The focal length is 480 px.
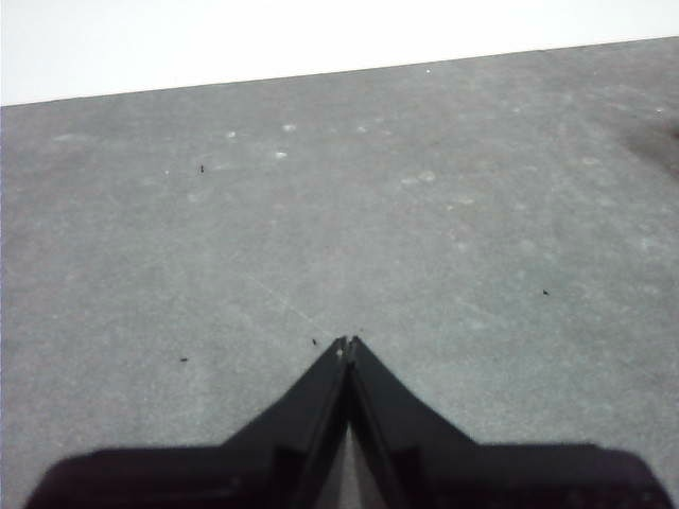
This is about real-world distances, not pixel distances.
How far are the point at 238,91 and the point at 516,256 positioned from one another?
0.463m

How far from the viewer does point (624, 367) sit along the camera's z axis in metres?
0.251

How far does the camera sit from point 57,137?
1.766 ft

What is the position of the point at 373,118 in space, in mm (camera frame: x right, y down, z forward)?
(30, -157, 550)

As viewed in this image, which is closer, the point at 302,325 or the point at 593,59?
the point at 302,325

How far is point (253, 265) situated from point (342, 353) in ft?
0.742

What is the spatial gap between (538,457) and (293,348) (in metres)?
0.223

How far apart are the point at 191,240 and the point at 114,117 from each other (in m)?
0.314

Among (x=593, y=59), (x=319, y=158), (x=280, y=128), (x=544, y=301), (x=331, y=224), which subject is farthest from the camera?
(x=593, y=59)

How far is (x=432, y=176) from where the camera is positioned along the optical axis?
0.431 meters

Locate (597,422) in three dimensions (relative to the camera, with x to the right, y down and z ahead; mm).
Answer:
(117, 78, 226)

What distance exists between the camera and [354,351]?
0.119 metres

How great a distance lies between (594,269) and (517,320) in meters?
0.077

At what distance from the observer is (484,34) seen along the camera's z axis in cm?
72.8

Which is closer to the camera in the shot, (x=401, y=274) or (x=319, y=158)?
(x=401, y=274)

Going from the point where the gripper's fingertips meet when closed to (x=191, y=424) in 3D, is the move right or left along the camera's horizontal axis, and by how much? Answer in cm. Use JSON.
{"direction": "left", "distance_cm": 7.5}

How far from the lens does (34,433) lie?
0.234 meters

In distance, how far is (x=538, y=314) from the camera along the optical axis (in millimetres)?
285

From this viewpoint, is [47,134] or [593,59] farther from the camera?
[593,59]

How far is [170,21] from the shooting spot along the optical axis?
0.625m

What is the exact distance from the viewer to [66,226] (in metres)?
0.385

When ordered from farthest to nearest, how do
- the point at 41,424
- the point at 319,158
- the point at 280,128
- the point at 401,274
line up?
1. the point at 280,128
2. the point at 319,158
3. the point at 401,274
4. the point at 41,424

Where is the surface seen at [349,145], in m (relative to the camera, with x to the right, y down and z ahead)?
(0.002, -0.112, 0.492)

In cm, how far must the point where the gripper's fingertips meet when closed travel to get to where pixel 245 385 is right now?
13.6

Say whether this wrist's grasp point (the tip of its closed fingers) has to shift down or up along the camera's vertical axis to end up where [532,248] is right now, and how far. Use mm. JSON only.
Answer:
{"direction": "up", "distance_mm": 32}

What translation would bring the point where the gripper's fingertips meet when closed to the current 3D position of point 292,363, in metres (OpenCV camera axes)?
(-0.030, 0.032, 0.129)

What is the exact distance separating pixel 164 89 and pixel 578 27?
0.629 m
